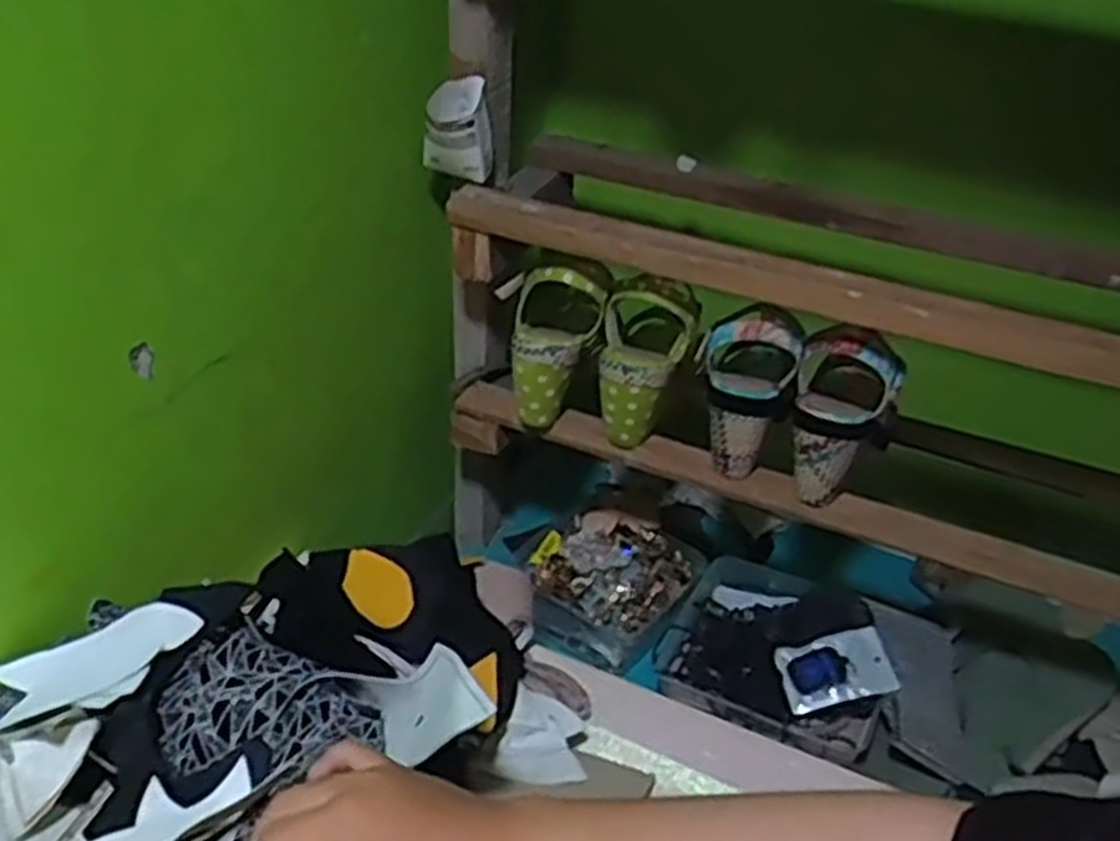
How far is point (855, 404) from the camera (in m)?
0.77
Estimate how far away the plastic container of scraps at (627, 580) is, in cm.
103.5
